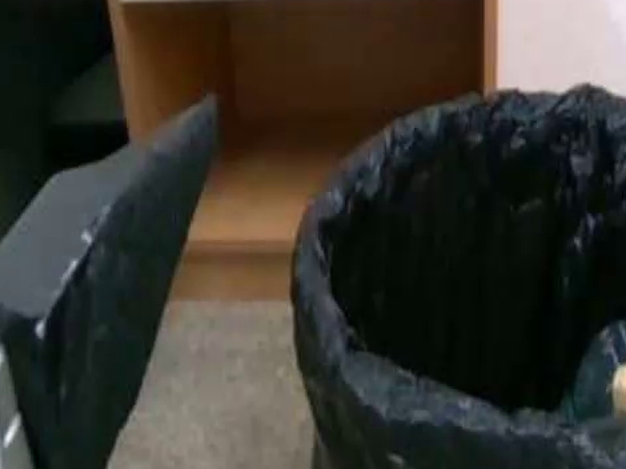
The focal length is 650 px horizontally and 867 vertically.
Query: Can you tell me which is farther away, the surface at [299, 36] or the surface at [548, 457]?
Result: the surface at [299, 36]
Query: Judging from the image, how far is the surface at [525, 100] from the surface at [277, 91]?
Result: 0.65 m
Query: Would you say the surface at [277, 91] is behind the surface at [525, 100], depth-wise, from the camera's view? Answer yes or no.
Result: yes
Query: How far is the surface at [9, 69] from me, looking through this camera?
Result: 0.68 m
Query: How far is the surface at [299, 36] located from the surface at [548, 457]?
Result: 0.82 m
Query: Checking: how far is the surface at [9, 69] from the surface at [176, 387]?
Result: 0.29 m
